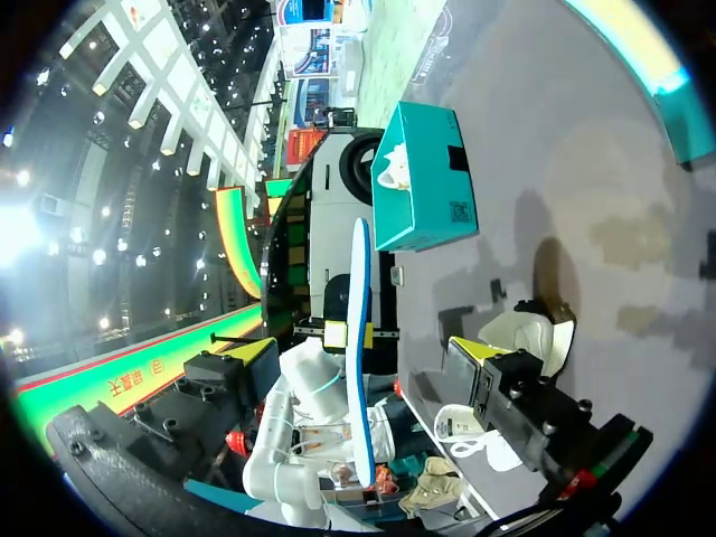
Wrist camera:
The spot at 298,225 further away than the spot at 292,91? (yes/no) No.
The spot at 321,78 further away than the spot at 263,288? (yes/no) Yes.
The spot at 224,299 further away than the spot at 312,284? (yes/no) Yes.
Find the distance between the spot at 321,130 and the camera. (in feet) 20.7 feet.
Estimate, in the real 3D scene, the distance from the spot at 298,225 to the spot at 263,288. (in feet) 2.9 feet.
